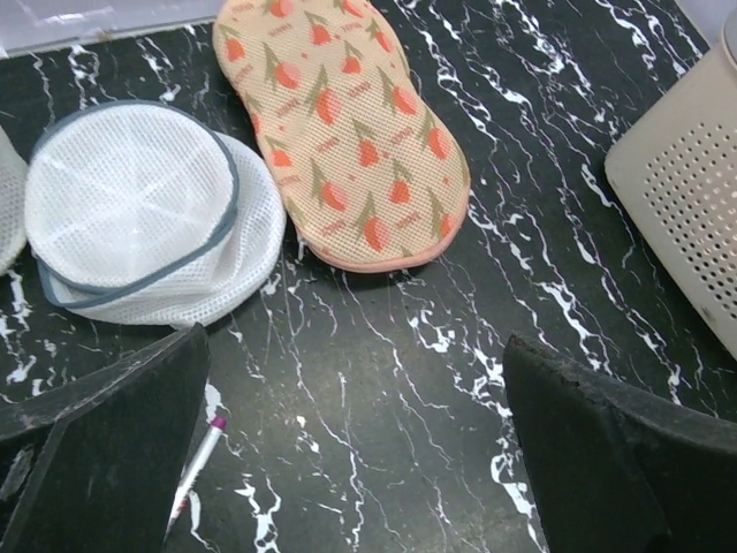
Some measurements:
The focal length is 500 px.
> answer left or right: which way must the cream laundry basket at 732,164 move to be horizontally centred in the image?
left
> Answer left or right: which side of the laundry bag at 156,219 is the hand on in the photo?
right
